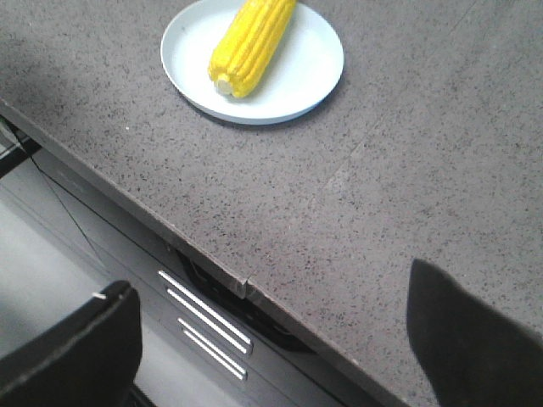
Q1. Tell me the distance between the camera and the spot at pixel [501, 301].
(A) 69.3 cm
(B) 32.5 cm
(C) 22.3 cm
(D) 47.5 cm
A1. (B)

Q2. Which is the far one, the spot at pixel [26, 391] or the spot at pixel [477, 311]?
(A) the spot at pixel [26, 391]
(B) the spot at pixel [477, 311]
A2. (B)

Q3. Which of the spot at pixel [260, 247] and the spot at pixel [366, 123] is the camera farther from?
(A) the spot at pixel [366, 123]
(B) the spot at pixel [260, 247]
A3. (A)

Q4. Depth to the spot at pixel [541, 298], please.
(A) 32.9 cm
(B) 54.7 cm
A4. (A)

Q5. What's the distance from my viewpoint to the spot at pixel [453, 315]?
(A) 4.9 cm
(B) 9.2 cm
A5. (B)

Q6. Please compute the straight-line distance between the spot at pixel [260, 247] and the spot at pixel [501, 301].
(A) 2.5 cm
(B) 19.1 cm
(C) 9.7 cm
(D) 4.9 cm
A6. (B)

